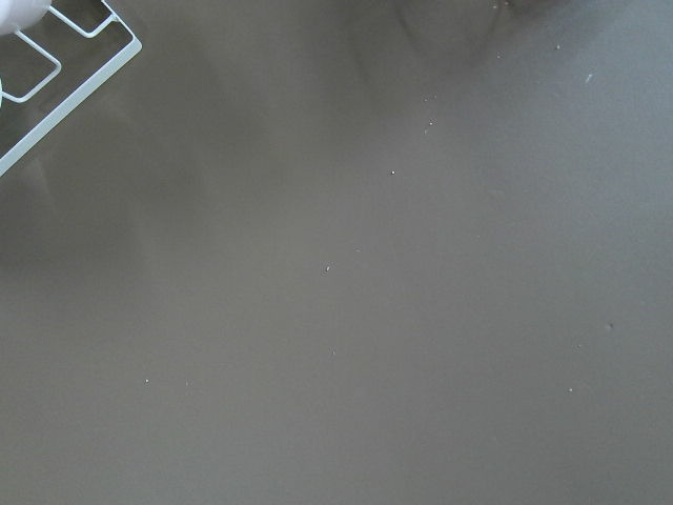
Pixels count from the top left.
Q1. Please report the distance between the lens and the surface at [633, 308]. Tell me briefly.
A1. Depth: 384mm.

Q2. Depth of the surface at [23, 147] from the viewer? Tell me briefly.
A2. 377mm.

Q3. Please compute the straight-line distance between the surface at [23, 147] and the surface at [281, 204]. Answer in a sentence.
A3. I'd say 204mm.

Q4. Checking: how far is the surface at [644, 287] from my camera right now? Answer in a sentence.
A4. I'd estimate 385mm.

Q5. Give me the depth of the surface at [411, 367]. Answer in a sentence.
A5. The depth is 381mm.

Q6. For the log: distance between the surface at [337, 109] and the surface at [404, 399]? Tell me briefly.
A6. 233mm or so.

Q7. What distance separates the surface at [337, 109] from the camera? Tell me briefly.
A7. 387mm, roughly.

